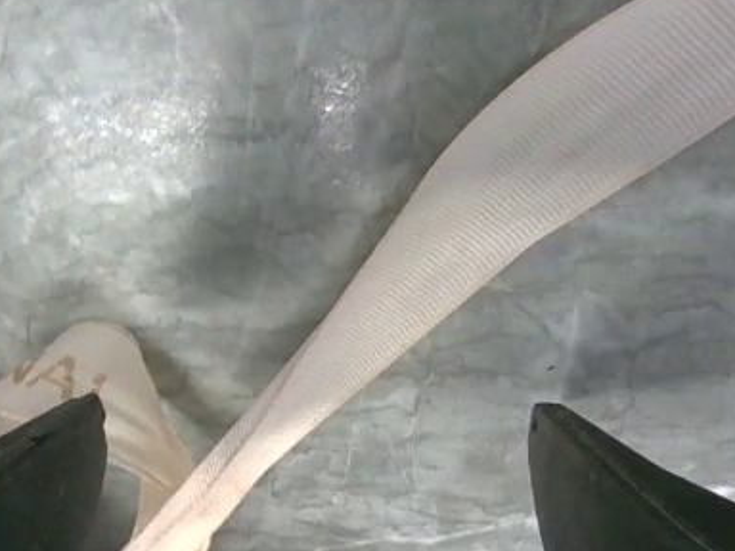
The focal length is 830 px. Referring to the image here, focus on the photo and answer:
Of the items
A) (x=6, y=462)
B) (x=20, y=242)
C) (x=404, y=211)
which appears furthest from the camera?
(x=20, y=242)

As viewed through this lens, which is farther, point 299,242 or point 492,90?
point 299,242

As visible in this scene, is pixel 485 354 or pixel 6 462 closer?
pixel 6 462

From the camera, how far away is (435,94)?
0.124m

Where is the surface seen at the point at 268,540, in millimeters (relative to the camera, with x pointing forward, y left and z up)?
(207, 25, -67)

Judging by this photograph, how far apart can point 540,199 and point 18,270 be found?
10.3 centimetres

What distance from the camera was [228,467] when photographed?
6.11 inches

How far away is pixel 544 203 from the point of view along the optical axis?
13.0 cm

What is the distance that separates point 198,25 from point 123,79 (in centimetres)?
1.7

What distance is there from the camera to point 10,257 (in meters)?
0.161

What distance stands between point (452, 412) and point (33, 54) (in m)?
0.100

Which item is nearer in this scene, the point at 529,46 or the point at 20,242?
the point at 529,46

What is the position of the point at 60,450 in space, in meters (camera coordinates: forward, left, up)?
(0.121, 0.046, -0.026)

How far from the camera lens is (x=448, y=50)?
119 millimetres

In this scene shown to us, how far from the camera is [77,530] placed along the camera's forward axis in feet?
0.421

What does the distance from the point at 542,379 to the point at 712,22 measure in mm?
71

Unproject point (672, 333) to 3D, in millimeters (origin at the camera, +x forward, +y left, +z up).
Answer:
(143, -52, -10)

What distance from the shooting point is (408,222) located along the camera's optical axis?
0.447ft

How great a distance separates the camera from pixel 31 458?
0.360 ft

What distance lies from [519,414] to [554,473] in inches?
1.47

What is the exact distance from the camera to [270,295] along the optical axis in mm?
155

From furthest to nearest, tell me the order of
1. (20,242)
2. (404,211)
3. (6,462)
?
(20,242) → (404,211) → (6,462)
